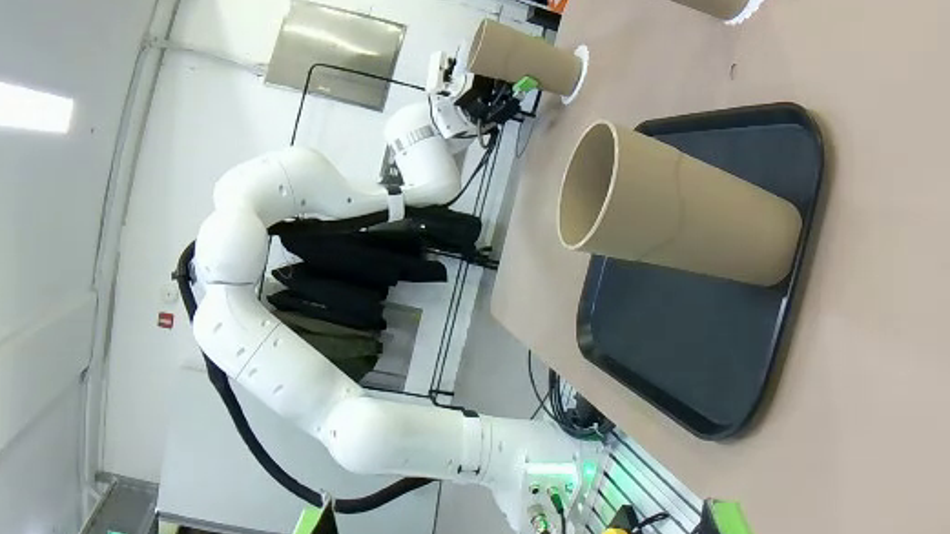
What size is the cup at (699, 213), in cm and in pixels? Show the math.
Actual size: about 17.0 cm
Edge pixels: (564, 179), (798, 238)
Size in pixels = sqrt((798 - 564)^2 + (238 - 179)^2) = 241 px
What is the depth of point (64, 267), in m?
3.292
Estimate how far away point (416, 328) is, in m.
4.360
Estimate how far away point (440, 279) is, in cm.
413.4
